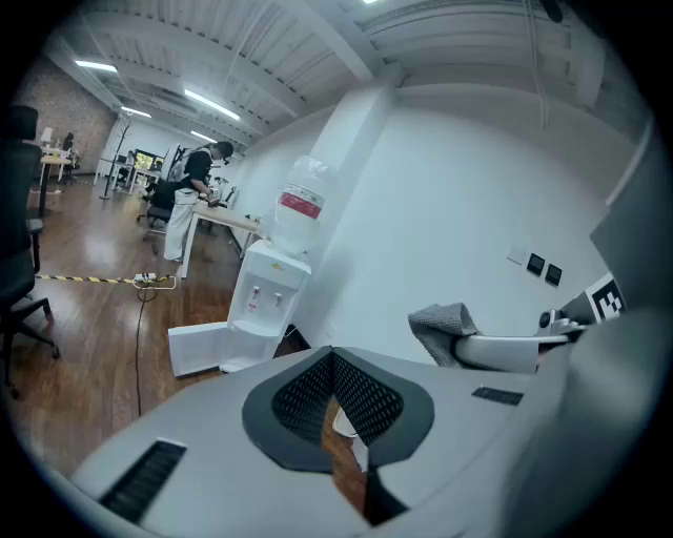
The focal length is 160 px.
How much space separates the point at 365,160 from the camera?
1.215 metres

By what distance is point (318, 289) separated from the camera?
1363 millimetres

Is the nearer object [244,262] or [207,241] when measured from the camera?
[244,262]

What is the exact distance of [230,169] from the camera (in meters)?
3.627

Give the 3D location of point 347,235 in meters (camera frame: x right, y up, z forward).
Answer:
(0.107, 0.254, 1.263)

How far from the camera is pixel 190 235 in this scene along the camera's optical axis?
120.6cm

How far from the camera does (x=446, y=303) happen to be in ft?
2.564

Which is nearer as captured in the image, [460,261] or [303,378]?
[303,378]

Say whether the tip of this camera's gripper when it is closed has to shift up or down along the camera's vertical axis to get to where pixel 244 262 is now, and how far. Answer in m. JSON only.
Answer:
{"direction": "up", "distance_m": 0.075}

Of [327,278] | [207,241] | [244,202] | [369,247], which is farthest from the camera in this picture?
[244,202]

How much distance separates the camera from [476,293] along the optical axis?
691mm

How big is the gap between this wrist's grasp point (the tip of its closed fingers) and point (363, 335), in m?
1.051

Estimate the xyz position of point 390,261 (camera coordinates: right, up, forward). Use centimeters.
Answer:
(37.4, 4.1, 101.9)

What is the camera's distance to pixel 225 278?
1.686m

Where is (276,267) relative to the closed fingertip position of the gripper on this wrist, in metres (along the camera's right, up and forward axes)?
(-0.263, 0.053, 0.564)

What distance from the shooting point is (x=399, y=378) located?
0.063 m

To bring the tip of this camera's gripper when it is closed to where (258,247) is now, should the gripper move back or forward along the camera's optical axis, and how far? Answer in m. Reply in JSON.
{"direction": "forward", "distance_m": 0.572}

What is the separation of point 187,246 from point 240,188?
284.6 centimetres

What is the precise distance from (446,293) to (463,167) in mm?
843

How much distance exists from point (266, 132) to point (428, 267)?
4.218 metres

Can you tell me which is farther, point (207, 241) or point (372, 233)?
point (207, 241)

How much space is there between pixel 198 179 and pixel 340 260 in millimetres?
1627

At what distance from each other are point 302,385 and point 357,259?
1.131m

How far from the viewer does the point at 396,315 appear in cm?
94.0

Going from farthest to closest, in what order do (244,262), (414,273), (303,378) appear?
(414,273), (244,262), (303,378)

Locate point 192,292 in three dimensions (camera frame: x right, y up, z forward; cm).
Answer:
(-134.0, -24.2, 120.7)

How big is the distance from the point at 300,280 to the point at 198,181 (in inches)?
62.08
